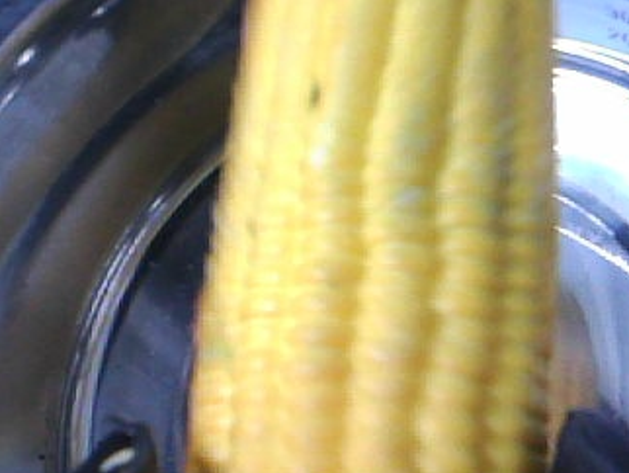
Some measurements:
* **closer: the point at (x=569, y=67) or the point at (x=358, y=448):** point at (x=358, y=448)
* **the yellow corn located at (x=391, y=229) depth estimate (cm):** 10.7
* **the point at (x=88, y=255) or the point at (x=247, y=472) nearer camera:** point at (x=247, y=472)
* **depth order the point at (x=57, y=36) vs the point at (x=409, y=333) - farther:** point at (x=57, y=36)
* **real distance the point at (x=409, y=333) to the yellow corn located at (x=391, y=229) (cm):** 1.2
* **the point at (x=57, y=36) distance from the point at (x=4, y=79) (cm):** 1.5
